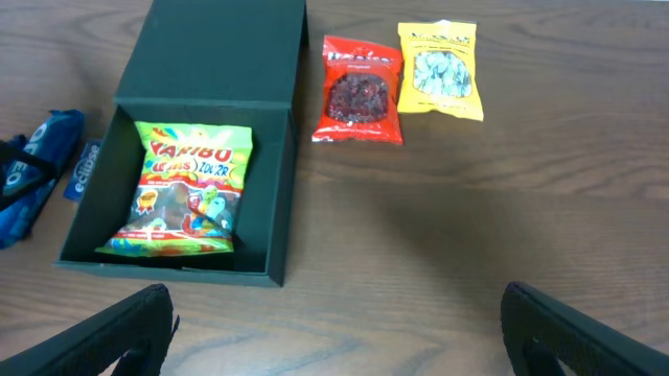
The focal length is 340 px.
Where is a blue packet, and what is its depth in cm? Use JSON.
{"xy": [54, 140], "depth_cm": 41.0}
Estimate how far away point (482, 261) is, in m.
0.379
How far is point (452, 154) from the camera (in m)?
0.435
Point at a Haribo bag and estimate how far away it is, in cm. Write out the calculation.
Location: (189, 191)
Opposite edges: (163, 255), (188, 124)
Size in pixels = sqrt((188 - 163)**2 + (255 - 124)**2) = 133 px
Physical size ~ 15.5 cm
Depth = focal length * physical size / size in pixels = 340 * 15.5 / 133 = 39.6 cm
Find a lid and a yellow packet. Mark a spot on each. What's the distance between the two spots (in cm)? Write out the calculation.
Lid: at (214, 56), depth ~ 39.8 cm
Yellow packet: at (440, 89), depth ~ 44.4 cm
Difference in the image plane ~ 28.2 cm
Depth difference = 44.4 - 39.8 = 4.6 cm
Total distance = sqrt(difference in the image plane**2 + depth difference**2) = sqrt(28.2**2 + 4.6**2) = 28.6 cm
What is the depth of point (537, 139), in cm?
44.1
